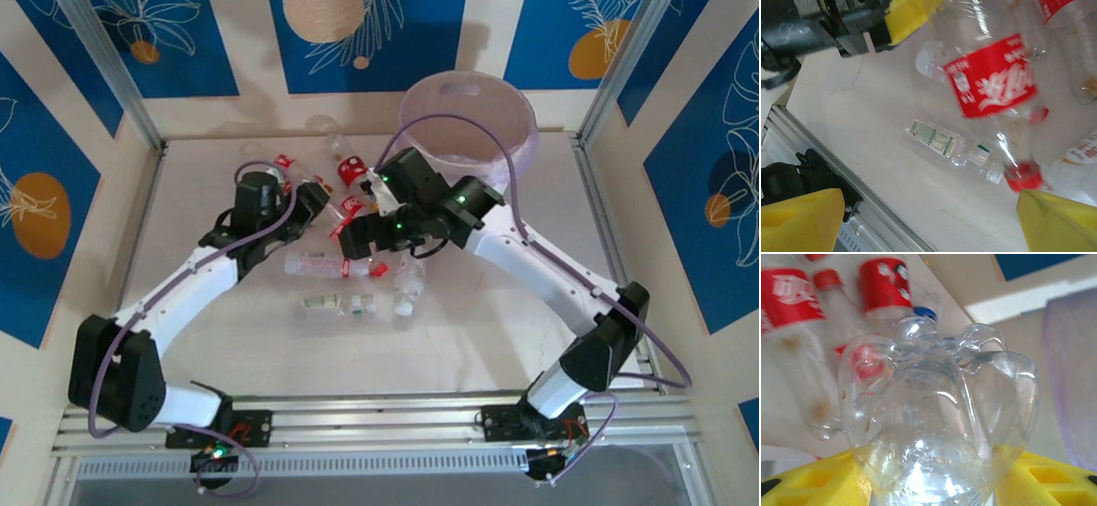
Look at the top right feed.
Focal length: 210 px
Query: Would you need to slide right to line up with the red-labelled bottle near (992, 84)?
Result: Yes
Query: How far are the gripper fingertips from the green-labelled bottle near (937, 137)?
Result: The fingertips are 0.207 m from the green-labelled bottle near (937, 137).
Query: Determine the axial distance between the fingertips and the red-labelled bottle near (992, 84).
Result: Still 0.069 m.
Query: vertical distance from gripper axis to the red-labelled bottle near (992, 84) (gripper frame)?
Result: Should be 0.034 m up.
